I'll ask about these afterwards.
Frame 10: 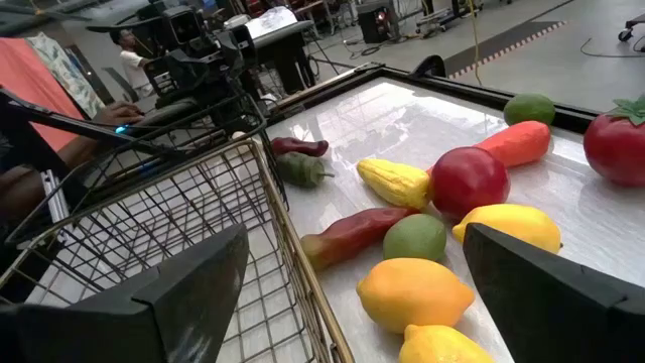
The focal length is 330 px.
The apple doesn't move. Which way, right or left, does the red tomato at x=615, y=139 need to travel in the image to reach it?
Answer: Left
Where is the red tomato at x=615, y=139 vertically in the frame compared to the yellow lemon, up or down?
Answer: Up
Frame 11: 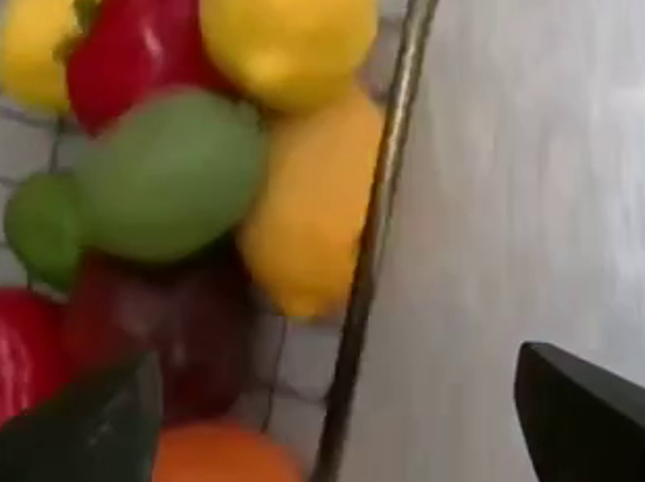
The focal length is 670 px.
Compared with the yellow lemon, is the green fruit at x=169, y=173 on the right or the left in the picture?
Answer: Left
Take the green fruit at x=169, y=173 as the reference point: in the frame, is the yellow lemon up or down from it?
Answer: Up
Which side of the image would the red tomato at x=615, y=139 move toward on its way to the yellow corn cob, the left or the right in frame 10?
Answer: Left
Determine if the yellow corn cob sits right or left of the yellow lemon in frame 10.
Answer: Left
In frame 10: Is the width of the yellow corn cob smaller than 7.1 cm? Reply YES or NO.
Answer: YES
